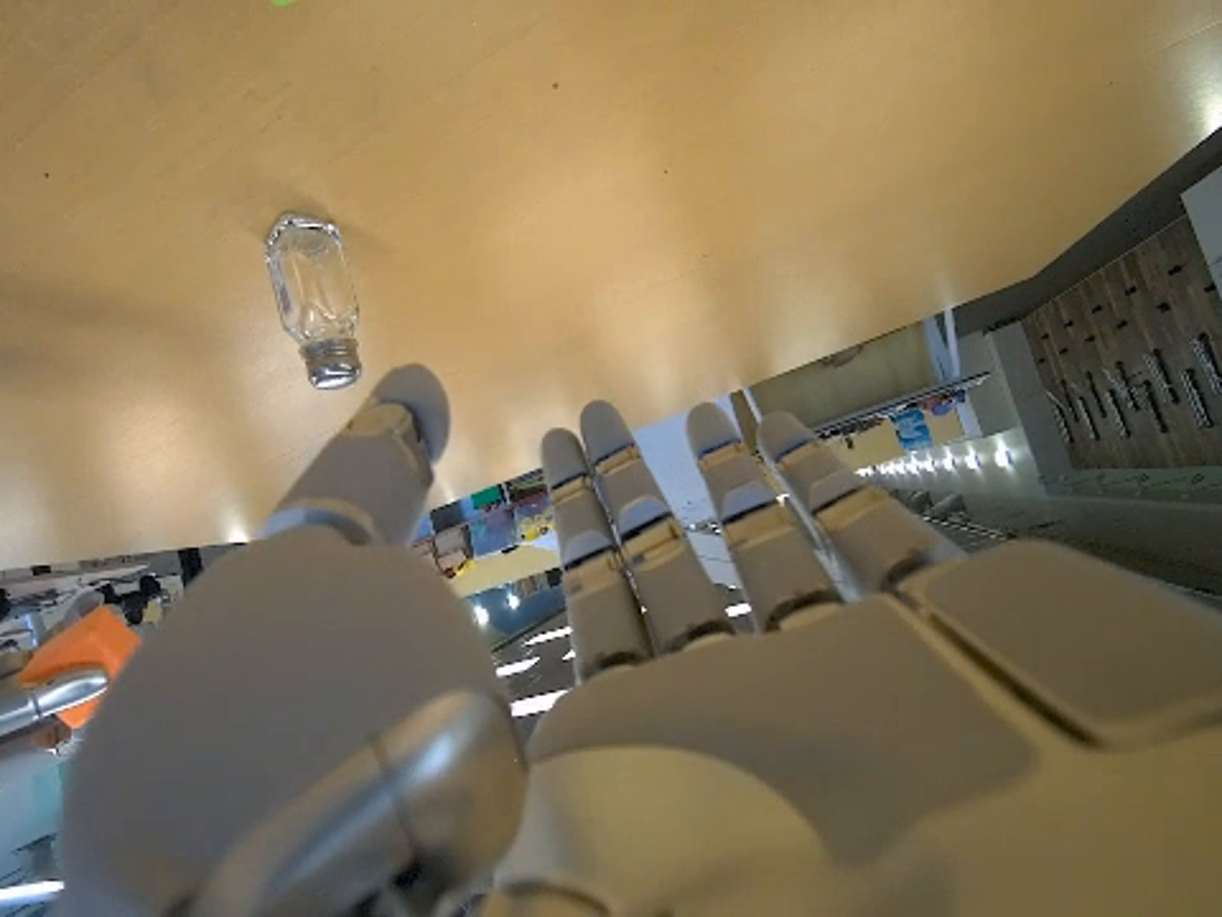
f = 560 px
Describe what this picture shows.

A grey robot hand reaches toward a small clear glass shaker with a metal cap lying on a light wooden table, with a brightly lit room in the background.

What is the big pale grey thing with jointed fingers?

A robotic hand

How wide does the hand have to open to take the salt shaker near <311, 296>? Reply in plain English.

A grasp on the salt shaker near <311, 296> requires a jaw opening of about 4.8 cm.

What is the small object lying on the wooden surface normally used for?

It is normally used for holding and sprinkling a seasoning such as salt or pepper.

